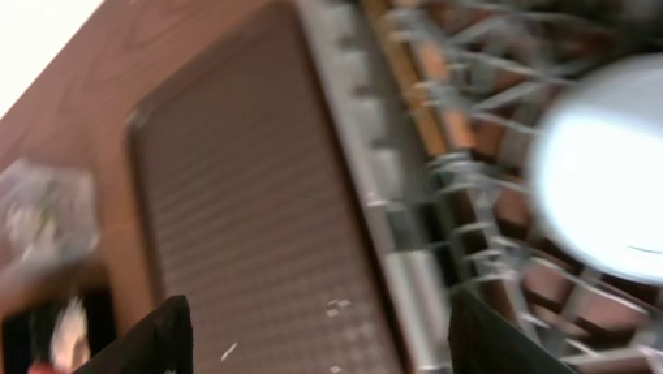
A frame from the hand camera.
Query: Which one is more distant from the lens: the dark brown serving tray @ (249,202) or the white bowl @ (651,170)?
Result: dark brown serving tray
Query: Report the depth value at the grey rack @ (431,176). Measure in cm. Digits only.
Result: 32
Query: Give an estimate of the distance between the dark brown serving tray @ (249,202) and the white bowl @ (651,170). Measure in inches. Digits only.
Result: 13
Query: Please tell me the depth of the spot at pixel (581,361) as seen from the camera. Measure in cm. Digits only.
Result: 27
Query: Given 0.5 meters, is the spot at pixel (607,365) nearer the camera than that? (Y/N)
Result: Y
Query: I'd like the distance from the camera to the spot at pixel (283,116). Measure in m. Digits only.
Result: 0.42
